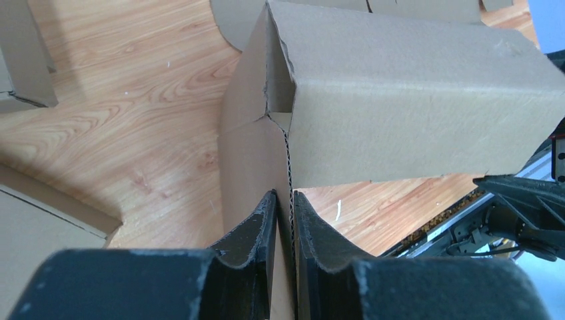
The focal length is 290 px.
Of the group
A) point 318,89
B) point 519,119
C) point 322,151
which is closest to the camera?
point 318,89

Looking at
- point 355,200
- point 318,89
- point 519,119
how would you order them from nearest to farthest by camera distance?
point 318,89, point 519,119, point 355,200

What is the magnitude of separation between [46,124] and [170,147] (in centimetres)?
14.1

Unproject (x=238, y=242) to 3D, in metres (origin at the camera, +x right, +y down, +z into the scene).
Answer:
(-0.014, 0.023, 0.083)

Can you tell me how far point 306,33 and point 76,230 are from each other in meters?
0.312

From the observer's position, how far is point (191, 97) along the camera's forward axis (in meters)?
0.387

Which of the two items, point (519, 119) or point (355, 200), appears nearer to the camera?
point (519, 119)

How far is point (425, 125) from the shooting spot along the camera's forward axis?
0.496 ft

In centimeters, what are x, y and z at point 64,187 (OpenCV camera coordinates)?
(-27.2, 3.0, 34.8)

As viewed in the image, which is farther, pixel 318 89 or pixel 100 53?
pixel 100 53

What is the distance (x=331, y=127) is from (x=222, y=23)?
0.328 metres

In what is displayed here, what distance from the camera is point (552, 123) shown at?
0.577 feet

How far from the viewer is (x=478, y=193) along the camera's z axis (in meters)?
0.567

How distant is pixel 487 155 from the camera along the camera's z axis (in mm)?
184

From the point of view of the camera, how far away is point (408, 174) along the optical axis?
0.577ft

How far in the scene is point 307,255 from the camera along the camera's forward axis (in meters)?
0.073

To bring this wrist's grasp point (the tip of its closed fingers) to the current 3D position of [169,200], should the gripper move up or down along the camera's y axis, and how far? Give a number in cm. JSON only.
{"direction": "down", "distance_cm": 3.3}

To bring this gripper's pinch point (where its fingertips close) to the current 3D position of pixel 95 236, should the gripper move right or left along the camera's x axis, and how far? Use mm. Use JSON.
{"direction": "left", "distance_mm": 206}

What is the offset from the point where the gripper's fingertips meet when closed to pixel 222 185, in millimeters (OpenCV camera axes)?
(-84, 13, 232)

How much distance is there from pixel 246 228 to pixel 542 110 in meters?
0.184

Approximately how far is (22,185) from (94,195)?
69mm

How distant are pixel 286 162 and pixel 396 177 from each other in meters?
0.082

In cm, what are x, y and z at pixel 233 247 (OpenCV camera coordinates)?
(-1.5, 2.3, 7.9)

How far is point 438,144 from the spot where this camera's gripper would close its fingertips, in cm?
9.3

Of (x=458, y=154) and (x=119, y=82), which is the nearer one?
(x=458, y=154)

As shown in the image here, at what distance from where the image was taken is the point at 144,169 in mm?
374

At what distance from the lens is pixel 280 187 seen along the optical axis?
0.134 metres
